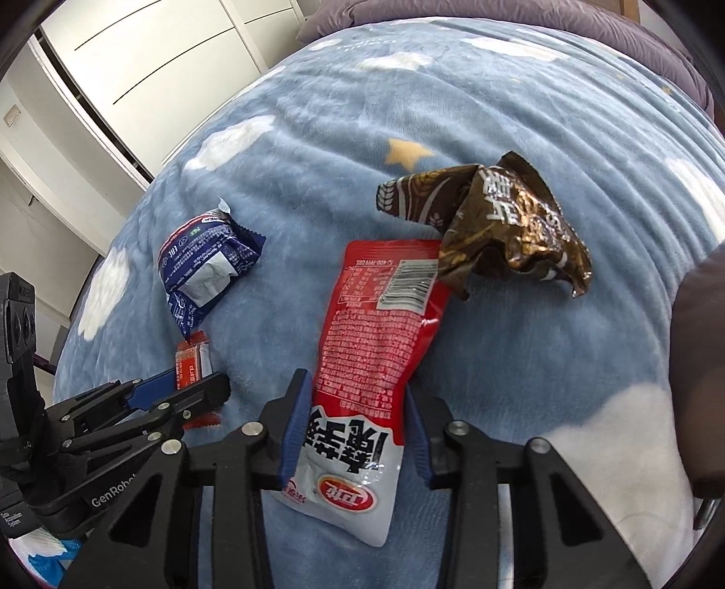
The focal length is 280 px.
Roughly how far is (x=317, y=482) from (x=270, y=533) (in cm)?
4.3

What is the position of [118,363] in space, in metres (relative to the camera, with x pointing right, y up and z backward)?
(-0.215, -0.055, -0.183)

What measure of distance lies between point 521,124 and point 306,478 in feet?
0.844

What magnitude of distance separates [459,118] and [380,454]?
22.0 centimetres

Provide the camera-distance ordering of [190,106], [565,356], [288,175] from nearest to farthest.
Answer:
1. [565,356]
2. [288,175]
3. [190,106]

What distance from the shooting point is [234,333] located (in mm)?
146

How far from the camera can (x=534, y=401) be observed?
0.283 feet

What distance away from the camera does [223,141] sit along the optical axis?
0.975 ft

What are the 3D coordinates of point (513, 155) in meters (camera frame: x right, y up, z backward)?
(0.079, 0.073, -0.107)

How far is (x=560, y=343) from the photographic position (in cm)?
9.0

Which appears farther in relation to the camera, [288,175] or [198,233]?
[288,175]

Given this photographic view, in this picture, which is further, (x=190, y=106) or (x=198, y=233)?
(x=190, y=106)

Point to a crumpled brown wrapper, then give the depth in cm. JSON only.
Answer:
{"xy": [512, 226], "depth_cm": 8.3}

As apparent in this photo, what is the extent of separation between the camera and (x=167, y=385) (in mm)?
141

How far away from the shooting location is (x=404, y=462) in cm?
9.4

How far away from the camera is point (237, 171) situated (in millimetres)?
228

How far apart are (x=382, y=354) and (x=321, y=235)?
80mm

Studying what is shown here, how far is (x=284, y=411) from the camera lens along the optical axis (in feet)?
0.285
